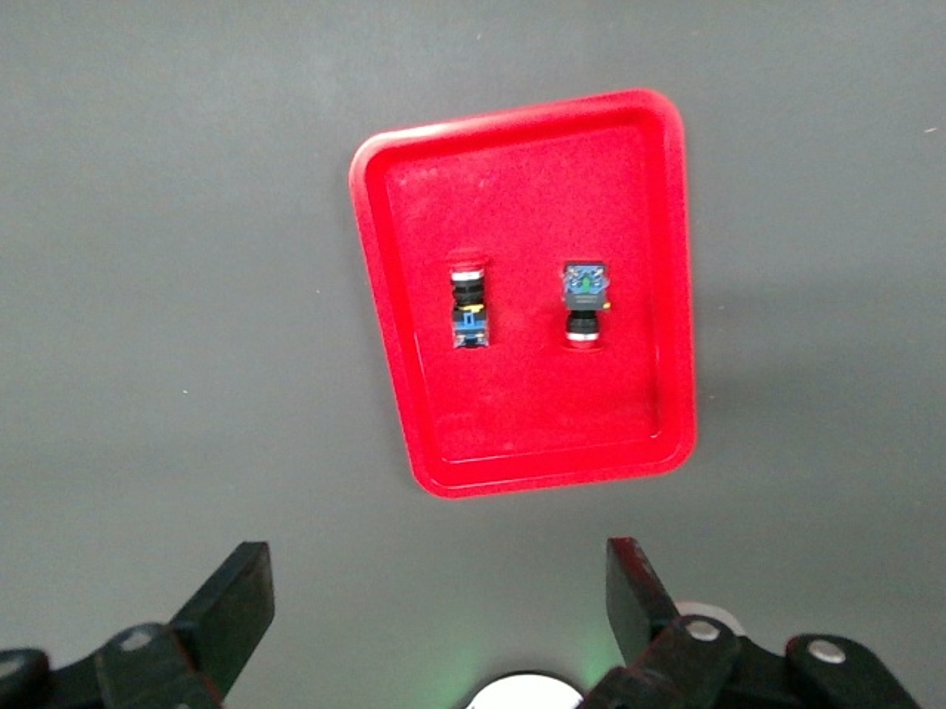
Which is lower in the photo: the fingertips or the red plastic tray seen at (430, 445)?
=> The fingertips.
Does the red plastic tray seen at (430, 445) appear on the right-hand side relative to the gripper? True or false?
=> False.
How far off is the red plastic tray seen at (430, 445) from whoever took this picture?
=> 55.1 centimetres.
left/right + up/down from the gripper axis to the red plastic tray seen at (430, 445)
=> Left by 3.5 centimetres; down by 5.3 centimetres.
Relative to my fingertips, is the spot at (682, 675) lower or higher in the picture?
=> Lower.
